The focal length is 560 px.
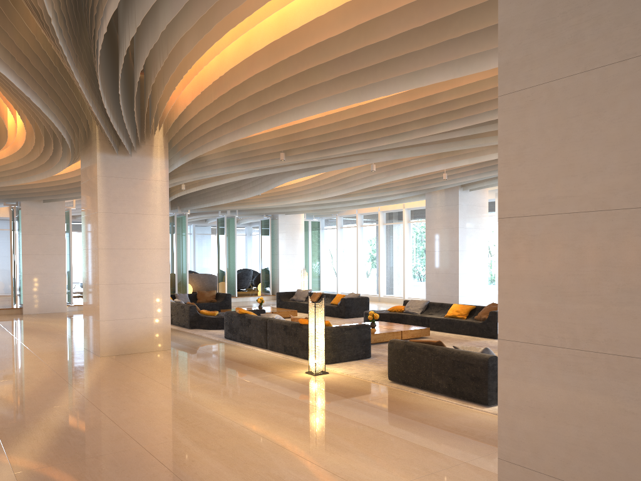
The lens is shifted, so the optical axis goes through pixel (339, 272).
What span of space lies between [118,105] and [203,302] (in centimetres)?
1010

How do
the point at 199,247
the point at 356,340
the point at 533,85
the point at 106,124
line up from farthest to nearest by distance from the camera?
the point at 199,247, the point at 356,340, the point at 106,124, the point at 533,85

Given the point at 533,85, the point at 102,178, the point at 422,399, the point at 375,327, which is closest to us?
the point at 533,85

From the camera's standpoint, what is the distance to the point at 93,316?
993cm

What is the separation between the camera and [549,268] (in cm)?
264

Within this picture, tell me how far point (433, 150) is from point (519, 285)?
729 cm

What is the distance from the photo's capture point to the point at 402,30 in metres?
5.10

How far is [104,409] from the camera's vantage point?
624cm

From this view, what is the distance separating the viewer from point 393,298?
68.4 ft

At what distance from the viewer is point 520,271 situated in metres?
2.77

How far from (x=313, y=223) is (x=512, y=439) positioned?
71.5ft

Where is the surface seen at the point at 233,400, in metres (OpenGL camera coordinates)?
(-1.27, -1.52, -6.59)

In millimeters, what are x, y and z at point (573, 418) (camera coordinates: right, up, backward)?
(1075, -670, -2557)

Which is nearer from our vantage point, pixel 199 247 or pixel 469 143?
pixel 469 143

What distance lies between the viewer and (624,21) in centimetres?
233

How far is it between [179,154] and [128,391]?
5111 mm

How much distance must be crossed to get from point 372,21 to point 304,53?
103cm

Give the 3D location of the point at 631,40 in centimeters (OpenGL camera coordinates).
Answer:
(122, 97, -231)

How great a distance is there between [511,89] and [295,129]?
23.2 feet

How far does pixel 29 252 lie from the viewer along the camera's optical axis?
57.0 ft

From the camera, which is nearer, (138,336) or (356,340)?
(356,340)

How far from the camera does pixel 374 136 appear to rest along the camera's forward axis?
8.86 m

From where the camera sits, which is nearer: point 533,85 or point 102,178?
point 533,85
